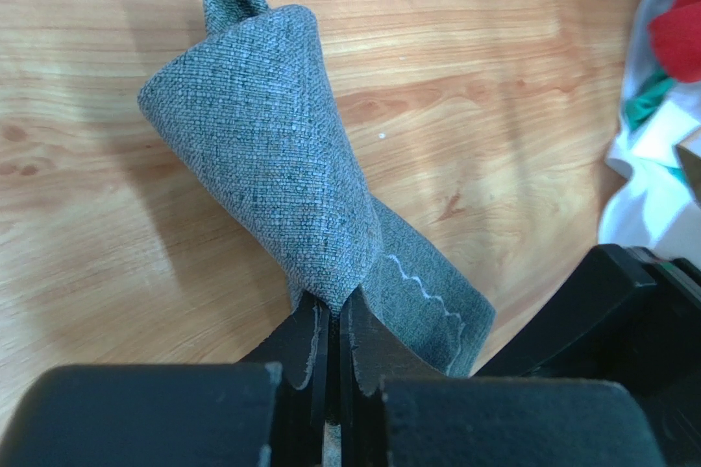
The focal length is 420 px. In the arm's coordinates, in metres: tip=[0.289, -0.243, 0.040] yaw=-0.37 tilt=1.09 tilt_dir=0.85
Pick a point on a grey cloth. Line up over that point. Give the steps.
Grey cloth: pixel (237, 101)
Where the gripper would land: (292, 289)
Error right in the picture ≈ -0.044 m
Error up in the picture ≈ 0.053 m
Picture right, in the arm's axes = (cos(yaw), sin(yaw)) = (cos(-0.37), sin(-0.37)) = (0.932, -0.362)
Picture up, in the arm's axes = (-sin(yaw), cos(yaw)) = (0.362, 0.932)
Move = error right · picture right + error up · picture up = -0.044 · (0.932, -0.362) + 0.053 · (0.362, 0.932) = (-0.022, 0.065) m
Target = tip + move = (0.289, -0.243) + (-0.022, 0.065) = (0.267, -0.178) m
Length of the move = √((-0.022)² + 0.065²) = 0.069 m
Lined up before moving (within 0.02 m)? 0.069 ≥ 0.02, so no
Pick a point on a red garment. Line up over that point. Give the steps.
Red garment: pixel (699, 31)
Where the gripper would land: (292, 289)
Error right in the picture ≈ 0.316 m
Error up in the picture ≈ 0.199 m
Picture right, in the arm's axes = (cos(yaw), sin(yaw)) = (cos(-0.37), sin(-0.37)) = (0.932, -0.362)
Picture up, in the arm's axes = (-sin(yaw), cos(yaw)) = (0.362, 0.932)
Move = error right · picture right + error up · picture up = 0.316 · (0.932, -0.362) + 0.199 · (0.362, 0.932) = (0.367, 0.071) m
Target = tip + move = (0.289, -0.243) + (0.367, 0.071) = (0.656, -0.172) m
Length of the move = √(0.367² + 0.071²) = 0.374 m
Lined up before moving (within 0.02 m)? 0.374 ≥ 0.02, so no
